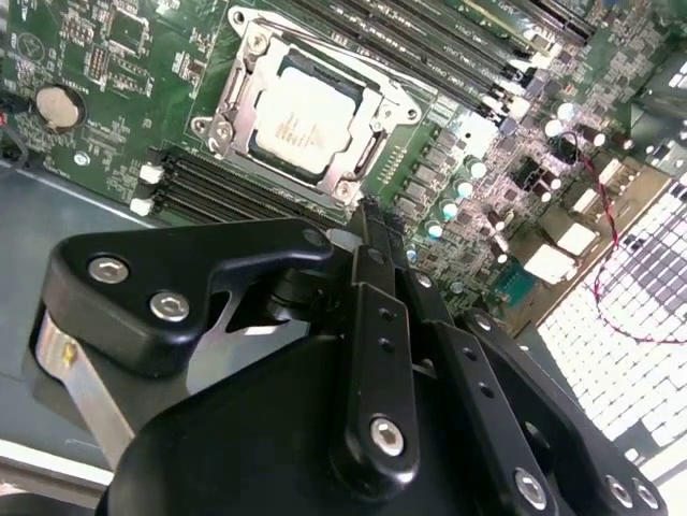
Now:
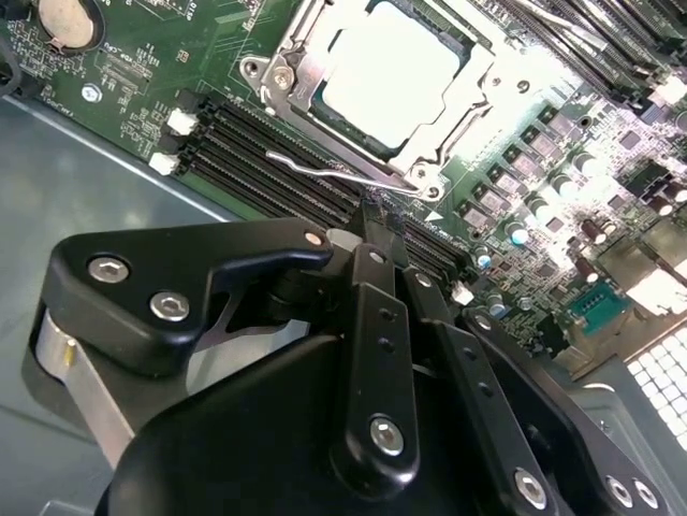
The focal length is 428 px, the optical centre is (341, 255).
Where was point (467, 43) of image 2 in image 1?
[359, 88]
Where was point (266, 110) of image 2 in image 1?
[216, 156]
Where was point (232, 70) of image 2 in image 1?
[186, 129]
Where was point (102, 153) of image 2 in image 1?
[94, 203]
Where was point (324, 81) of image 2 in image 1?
[255, 129]
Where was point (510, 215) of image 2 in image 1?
[426, 215]
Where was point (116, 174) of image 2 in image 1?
[106, 219]
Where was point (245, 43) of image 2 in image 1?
[192, 108]
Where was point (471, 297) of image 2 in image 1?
hidden
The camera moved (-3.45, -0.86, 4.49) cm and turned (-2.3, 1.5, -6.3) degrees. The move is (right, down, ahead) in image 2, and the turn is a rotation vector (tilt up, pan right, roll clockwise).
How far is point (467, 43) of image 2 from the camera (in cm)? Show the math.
In image 1: (359, 88)
Lens distortion: small
With the camera's turn undone = (359, 88) rotated by (2.3, -1.5, 6.3) degrees = (367, 71)
Disparity in x = 367 − 467 = -100 px
Pixels from centre = 367 − 341 = 26 px
Depth = (focal length × move right − pixels from centre × move ahead) ÷ disparity = (428 × (-3.45) − 26 × 4.49) ÷ (-100) = (-1476.6 − 116.74) ÷ (-100) = -1593.34 ÷ (-100) = 15.9 cm
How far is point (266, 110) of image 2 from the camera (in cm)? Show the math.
In image 1: (216, 156)
Lens distortion: small
With the camera's turn undone = (216, 156) rotated by (2.3, -1.5, 6.3) degrees = (215, 123)
Disparity in x = 215 − 266 = -51 px
Pixels from centre = 215 − 341 = -126 px
Depth = (focal length × move right − pixels from centre × move ahead) ÷ disparity = (428 × (-3.45) − (-126) × 4.49) ÷ (-51) = (-1476.6 − (-565.74)) ÷ (-51) = -910.86 ÷ (-51) = 17.9 cm
